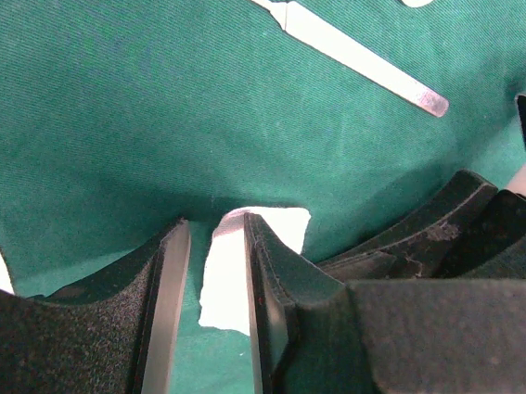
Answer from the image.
Find: distance between gripper tips and the dark green cloth at (116, 96). Round it.
7 cm

